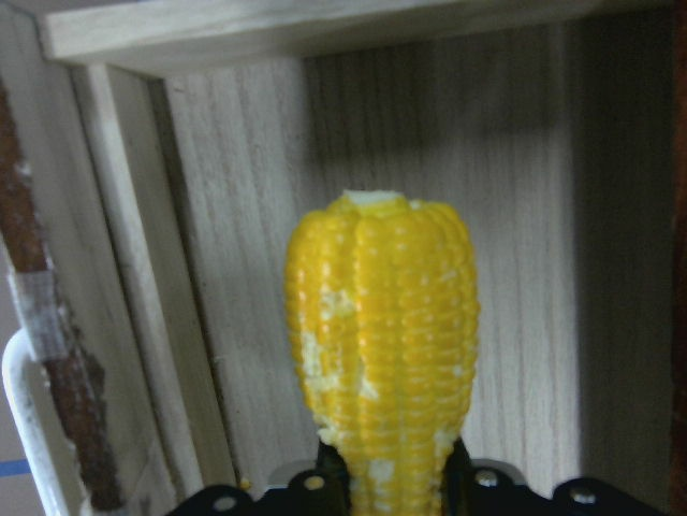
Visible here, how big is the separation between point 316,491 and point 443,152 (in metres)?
0.120

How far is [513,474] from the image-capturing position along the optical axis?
112mm

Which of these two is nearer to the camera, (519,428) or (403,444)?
(403,444)

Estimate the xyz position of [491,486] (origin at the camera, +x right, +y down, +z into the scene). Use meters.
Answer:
(0.032, 0.050, 0.109)

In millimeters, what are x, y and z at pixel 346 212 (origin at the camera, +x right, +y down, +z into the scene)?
(0, -11, 116)

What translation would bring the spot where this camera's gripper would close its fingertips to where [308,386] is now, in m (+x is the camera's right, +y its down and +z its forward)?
(-0.021, -0.027, -0.041)

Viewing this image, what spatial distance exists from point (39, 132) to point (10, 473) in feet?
0.976

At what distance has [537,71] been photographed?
174 mm

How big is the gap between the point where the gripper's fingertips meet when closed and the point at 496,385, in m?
0.063

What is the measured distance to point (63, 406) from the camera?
0.364ft

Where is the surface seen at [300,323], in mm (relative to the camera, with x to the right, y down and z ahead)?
(-11, 15, 117)

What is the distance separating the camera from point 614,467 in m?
0.215

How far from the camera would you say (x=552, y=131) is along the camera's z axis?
180 millimetres

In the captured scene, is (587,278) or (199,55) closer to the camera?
(199,55)

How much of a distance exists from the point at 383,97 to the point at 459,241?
2.96 inches

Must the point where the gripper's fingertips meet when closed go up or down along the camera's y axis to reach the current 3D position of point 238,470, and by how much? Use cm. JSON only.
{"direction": "down", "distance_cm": 2.6}

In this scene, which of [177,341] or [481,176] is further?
[481,176]

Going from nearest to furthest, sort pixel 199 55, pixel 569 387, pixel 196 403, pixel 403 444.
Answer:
1. pixel 403 444
2. pixel 199 55
3. pixel 196 403
4. pixel 569 387

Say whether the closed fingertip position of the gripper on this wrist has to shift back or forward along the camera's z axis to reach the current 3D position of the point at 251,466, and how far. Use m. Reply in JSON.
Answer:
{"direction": "forward", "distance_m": 0.038}

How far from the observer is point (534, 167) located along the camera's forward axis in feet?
0.597

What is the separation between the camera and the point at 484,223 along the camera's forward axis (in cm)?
18.5

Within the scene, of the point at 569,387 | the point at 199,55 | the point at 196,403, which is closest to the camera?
the point at 199,55

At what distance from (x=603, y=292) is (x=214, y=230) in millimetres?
150

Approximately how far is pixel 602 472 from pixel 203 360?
17.5 cm

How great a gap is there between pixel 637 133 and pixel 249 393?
17.4 centimetres

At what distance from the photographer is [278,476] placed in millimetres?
114

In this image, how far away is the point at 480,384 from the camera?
0.201 meters
